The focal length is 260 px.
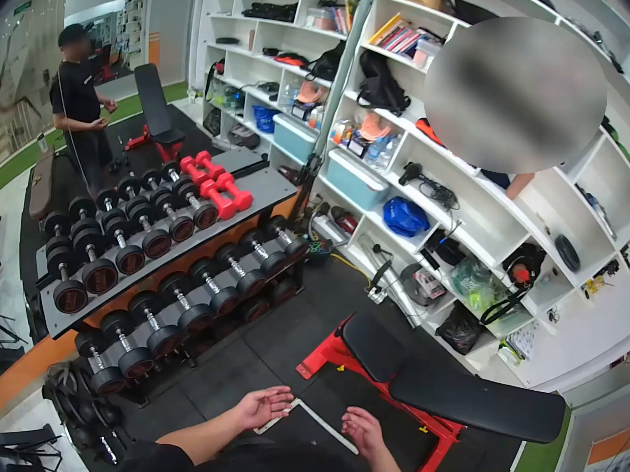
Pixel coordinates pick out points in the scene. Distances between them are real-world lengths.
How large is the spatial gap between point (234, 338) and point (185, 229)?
0.779m

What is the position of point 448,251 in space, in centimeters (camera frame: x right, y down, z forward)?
(88.5, 9.9, 152.4)

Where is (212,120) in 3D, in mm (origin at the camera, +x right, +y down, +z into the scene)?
(-1167, -1317, 2524)

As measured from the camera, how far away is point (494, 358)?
1518 mm

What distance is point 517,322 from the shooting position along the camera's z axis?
3.847ft

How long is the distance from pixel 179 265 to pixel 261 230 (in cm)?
48.0

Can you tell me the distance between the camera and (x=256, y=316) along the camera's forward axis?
57.05 inches

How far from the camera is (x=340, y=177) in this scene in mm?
1670

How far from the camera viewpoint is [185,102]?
10.554 feet

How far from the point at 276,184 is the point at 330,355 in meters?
0.989

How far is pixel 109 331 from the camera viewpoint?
0.807 m

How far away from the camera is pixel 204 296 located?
3.586ft

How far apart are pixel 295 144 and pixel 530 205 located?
64.38 inches

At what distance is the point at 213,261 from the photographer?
1157 mm

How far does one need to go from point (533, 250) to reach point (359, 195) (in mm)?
1144

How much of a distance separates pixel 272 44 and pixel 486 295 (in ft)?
7.827

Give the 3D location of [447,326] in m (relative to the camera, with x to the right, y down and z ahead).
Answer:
(0.963, 0.647, 1.584)

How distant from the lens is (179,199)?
104.1 centimetres
